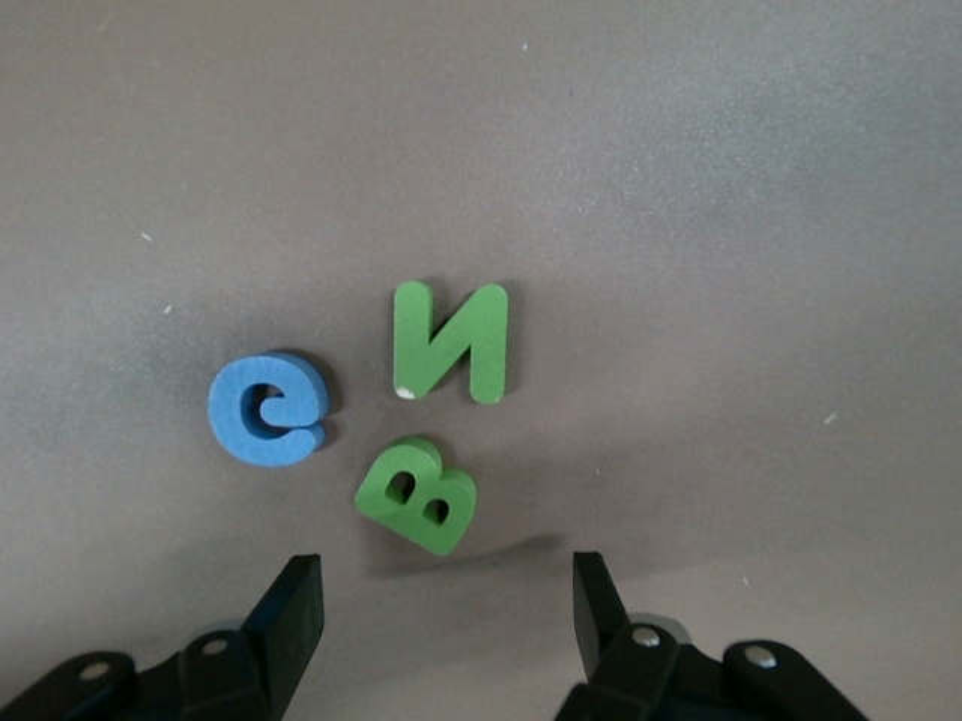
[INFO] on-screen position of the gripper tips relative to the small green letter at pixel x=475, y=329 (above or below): Below
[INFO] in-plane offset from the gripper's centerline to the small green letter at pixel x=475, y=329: Right 0.8 centimetres / up 6.9 centimetres
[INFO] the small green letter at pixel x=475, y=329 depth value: 15.1 centimetres
